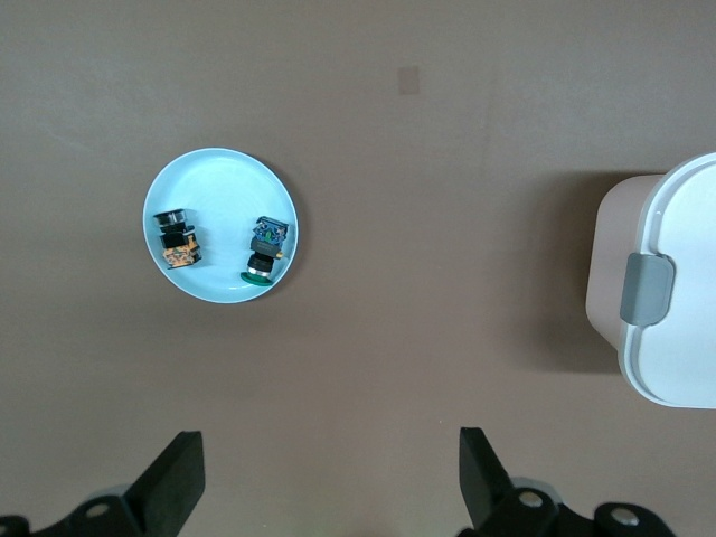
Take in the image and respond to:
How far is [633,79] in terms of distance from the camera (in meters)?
0.48

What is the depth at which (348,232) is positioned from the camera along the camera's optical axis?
52.7cm

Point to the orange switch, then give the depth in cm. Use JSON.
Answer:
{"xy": [177, 238], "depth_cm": 50.1}

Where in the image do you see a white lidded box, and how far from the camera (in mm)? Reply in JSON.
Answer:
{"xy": [670, 303], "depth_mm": 381}

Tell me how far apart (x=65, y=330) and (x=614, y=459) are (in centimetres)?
76.4

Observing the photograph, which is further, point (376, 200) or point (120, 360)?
point (120, 360)

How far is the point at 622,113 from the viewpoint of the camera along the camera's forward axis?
1.597 ft

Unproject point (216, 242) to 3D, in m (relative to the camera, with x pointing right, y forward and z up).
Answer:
(-0.179, 0.533, 0.038)

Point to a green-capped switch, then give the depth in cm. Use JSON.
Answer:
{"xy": [266, 250], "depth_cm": 50.4}

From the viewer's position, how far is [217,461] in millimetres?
610

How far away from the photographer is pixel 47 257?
544 millimetres

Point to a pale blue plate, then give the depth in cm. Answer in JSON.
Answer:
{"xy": [223, 178], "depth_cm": 51.3}

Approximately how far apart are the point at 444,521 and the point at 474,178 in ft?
1.60

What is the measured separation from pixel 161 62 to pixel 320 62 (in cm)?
18.0

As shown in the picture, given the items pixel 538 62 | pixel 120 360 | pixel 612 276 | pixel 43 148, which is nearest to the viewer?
pixel 612 276

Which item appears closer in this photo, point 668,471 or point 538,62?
point 538,62

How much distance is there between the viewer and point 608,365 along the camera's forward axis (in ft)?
1.84

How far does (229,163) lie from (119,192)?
0.14m

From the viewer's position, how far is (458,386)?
1.881 feet

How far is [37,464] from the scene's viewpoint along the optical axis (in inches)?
24.31

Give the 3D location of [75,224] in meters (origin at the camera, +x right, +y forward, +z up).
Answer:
(-0.354, 0.533, 0.061)
